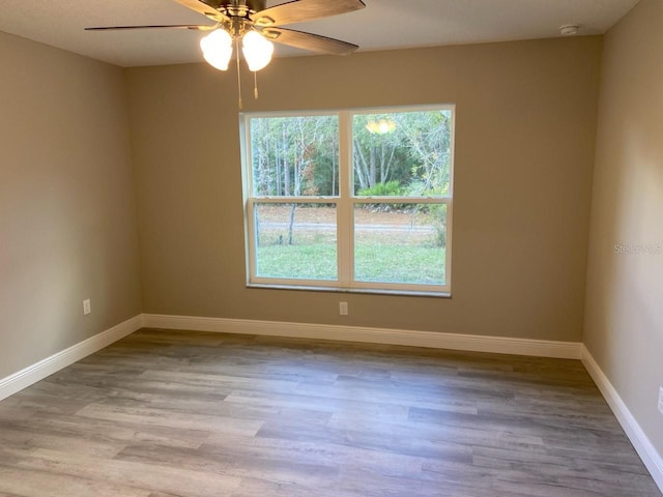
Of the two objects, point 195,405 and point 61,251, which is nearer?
point 195,405

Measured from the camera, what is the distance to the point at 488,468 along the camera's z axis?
2.23 meters

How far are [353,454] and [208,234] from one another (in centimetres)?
237

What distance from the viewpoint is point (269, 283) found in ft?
13.4

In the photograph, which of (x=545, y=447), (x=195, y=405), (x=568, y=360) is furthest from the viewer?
(x=568, y=360)

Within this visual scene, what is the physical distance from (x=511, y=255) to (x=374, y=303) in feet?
3.68

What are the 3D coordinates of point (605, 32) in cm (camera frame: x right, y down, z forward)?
(176, -139, 301)

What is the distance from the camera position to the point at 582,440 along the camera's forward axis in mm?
2445

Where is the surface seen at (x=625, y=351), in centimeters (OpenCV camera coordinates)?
(164, 58, 261)

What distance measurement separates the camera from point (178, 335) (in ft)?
13.4

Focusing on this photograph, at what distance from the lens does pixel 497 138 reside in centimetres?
335

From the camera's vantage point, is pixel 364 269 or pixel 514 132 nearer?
pixel 514 132

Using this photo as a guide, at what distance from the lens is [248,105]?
12.4 ft

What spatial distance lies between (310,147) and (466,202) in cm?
132

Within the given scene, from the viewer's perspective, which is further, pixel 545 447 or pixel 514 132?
pixel 514 132

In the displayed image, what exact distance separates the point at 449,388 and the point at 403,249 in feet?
3.91

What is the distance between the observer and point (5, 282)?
2980 millimetres

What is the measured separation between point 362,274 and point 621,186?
1956 millimetres

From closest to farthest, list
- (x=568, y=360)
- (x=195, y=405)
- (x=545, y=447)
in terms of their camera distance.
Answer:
(x=545, y=447) → (x=195, y=405) → (x=568, y=360)

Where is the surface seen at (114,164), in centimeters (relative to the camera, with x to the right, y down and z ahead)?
(-181, -70, 389)

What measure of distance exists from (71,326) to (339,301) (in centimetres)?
207

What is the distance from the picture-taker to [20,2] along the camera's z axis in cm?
243

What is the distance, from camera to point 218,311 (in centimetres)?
416
